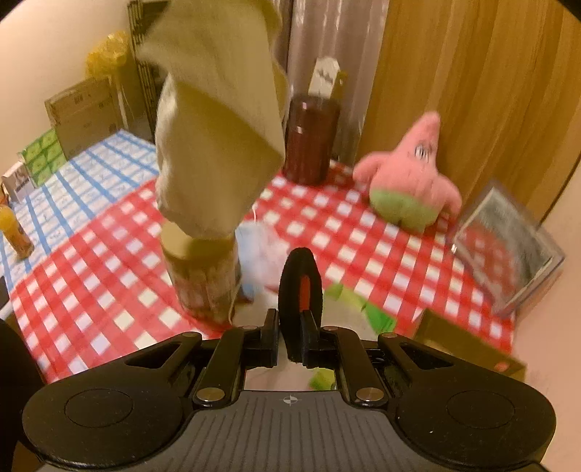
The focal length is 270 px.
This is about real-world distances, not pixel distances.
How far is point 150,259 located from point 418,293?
471 mm

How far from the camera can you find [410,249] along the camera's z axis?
50.6 cm

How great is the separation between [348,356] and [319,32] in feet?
5.547

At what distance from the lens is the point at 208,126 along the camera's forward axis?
159 millimetres

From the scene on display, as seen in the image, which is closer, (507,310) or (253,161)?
(253,161)

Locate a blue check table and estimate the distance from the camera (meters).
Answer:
(91, 171), 1.080 meters

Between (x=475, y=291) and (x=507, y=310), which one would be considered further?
(x=475, y=291)

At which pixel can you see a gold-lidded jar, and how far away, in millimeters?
[200,276], 305 millimeters

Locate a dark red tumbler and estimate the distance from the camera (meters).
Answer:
[312,145], 0.549 meters

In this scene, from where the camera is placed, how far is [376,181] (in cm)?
51.7

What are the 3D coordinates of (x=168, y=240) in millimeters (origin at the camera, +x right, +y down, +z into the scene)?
(-140, -11, 292)

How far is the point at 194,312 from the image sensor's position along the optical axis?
36.5 centimetres

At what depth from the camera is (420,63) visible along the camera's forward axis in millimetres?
422

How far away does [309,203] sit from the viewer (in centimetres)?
57.3

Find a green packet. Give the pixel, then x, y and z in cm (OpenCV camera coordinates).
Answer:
(378, 316), at (10.5, 7.9, 30.6)

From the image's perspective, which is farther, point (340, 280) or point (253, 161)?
point (340, 280)

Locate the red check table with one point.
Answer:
(363, 247)

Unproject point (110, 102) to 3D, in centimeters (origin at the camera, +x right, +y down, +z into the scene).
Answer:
(-110.7, -91.0, 122.0)

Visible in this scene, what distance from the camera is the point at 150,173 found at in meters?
1.071

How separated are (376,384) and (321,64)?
1.369 m

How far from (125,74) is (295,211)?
1.909 m

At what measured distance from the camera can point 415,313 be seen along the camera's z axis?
40.8 cm
